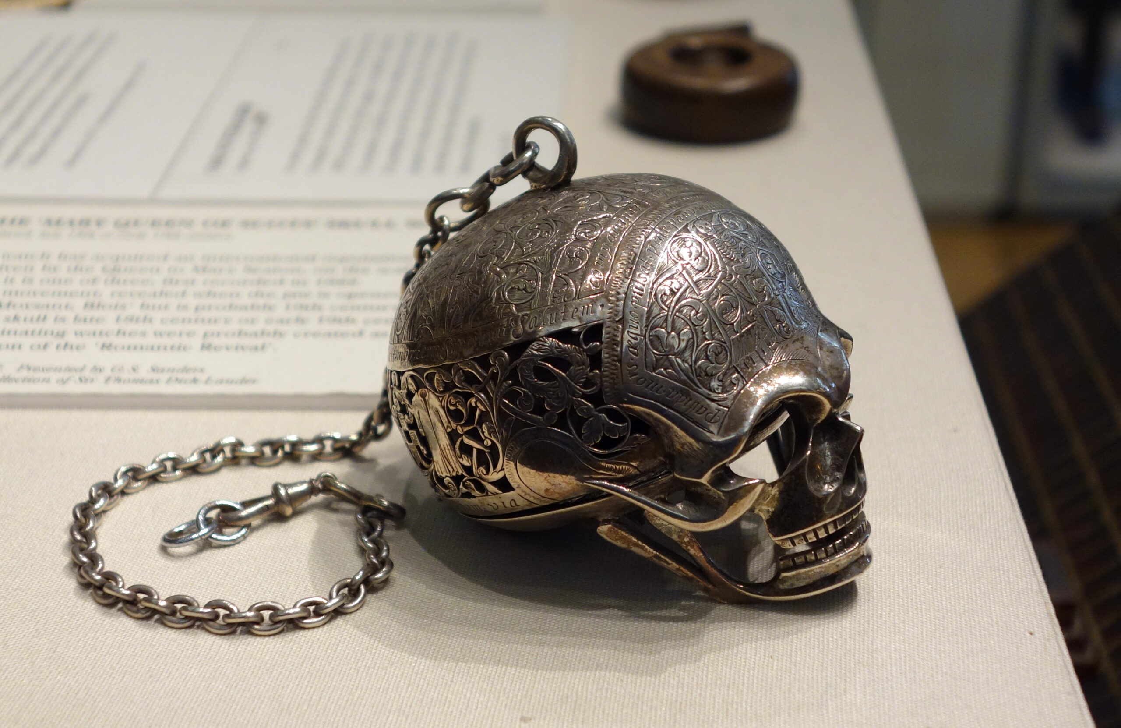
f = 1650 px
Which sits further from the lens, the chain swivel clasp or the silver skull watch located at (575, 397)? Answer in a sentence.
Between the silver skull watch located at (575, 397) and the chain swivel clasp, the one lying at greater depth is the chain swivel clasp.

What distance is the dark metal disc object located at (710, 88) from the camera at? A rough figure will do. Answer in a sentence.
The dark metal disc object located at (710, 88) has a depth from the camera of 13 inches.

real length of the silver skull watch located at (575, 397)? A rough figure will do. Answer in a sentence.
The estimated length of the silver skull watch located at (575, 397) is 4 inches.

